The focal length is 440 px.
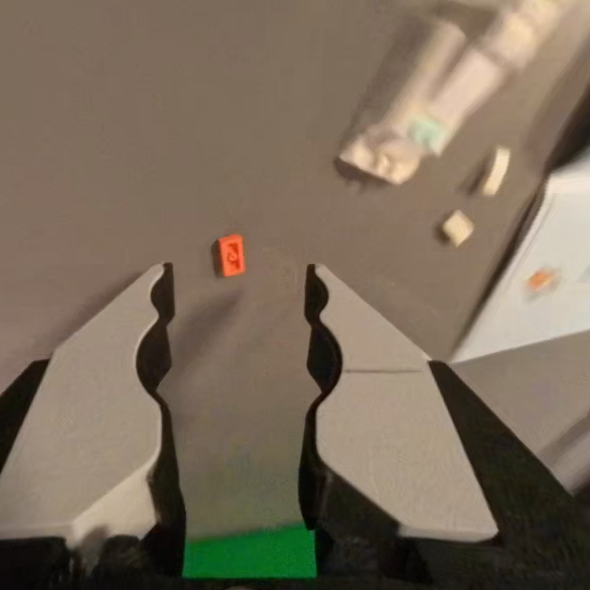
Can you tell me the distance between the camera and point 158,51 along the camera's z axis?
12.0 centimetres

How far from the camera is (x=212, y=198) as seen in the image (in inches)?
6.11

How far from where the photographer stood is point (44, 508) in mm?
60

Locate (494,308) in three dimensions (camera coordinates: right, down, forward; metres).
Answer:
(0.113, 0.008, 0.278)

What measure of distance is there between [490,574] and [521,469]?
0.80 inches

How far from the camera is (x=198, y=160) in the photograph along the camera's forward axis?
145mm

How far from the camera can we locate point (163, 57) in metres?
0.122

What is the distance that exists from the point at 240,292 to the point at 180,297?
0.026 m

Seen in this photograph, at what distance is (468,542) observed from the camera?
0.210 feet

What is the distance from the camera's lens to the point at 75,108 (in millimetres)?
119

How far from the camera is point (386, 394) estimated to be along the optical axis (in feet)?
0.287

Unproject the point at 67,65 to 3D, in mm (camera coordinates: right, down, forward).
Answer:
(-61, -61, 112)

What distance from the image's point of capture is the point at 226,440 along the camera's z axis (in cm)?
24.9

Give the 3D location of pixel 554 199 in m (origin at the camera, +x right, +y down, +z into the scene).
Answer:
(0.122, -0.046, 0.235)
